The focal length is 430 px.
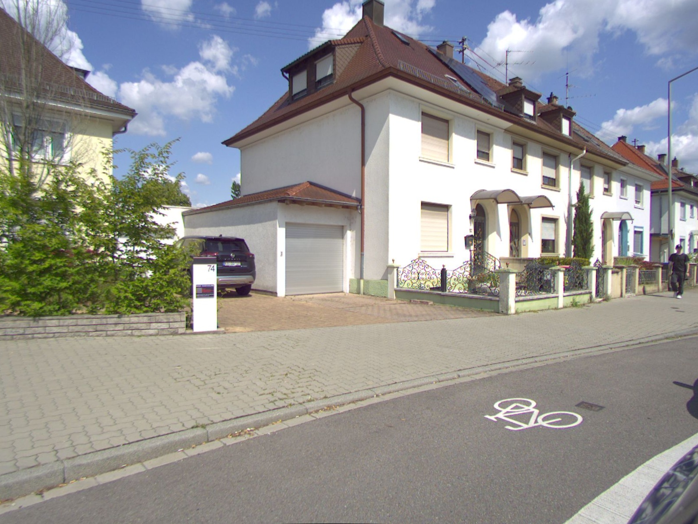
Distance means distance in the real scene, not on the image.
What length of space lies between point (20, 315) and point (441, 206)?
1198cm

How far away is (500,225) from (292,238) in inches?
337

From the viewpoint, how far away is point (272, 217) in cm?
1258

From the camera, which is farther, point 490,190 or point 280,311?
point 490,190

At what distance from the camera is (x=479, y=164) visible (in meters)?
15.9

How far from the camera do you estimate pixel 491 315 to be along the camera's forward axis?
987cm

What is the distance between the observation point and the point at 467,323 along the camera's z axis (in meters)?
8.67

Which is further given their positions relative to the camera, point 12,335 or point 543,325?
point 543,325

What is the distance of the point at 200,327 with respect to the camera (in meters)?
6.90

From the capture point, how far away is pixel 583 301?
1232 cm

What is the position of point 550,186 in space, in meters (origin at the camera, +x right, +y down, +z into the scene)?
(8.96, -3.24, 19.61)

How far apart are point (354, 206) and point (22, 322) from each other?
9571 mm

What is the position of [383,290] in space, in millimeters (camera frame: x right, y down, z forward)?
(1017, 825, 13038)

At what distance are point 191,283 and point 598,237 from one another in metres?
22.7

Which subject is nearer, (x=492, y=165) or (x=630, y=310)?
(x=630, y=310)

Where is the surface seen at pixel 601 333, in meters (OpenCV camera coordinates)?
(4.74, 1.29, 8.33)

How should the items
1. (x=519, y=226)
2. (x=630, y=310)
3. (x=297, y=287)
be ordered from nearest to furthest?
(x=630, y=310)
(x=297, y=287)
(x=519, y=226)

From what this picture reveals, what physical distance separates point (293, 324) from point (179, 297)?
2.12m

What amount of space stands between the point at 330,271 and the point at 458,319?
5696 mm

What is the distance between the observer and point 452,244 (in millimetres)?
15015

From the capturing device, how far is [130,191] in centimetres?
658

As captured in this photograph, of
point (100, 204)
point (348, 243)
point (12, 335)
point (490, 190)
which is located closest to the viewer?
point (12, 335)

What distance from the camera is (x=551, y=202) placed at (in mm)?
17926
